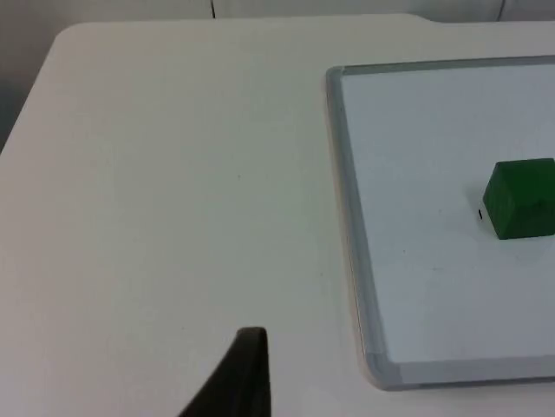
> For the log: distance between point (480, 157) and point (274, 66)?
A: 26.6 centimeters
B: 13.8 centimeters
A
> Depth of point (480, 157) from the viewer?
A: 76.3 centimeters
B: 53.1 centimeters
B
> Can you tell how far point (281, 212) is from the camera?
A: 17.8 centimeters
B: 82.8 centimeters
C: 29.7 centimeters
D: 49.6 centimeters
D
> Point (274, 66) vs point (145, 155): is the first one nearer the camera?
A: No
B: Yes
A
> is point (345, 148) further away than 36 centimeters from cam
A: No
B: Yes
B
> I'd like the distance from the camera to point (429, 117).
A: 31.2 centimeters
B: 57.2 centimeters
B
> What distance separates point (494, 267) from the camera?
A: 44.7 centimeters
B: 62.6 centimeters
A
